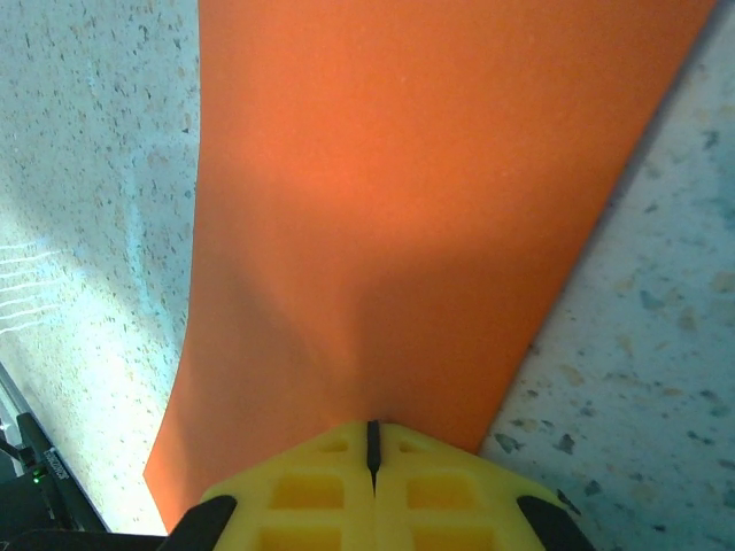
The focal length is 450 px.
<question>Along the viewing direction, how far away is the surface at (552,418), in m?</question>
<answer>Maybe 0.068 metres.</answer>
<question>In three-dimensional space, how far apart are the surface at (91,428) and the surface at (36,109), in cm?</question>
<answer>That's roughly 18.4 centimetres.</answer>
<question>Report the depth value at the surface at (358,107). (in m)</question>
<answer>Approximately 0.077 metres.</answer>
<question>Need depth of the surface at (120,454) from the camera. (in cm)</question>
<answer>Somewhere near 24.2 centimetres.</answer>
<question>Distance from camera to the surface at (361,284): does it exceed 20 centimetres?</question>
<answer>No.</answer>
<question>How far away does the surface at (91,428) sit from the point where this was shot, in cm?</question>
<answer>Roughly 27.2 centimetres from the viewpoint.</answer>
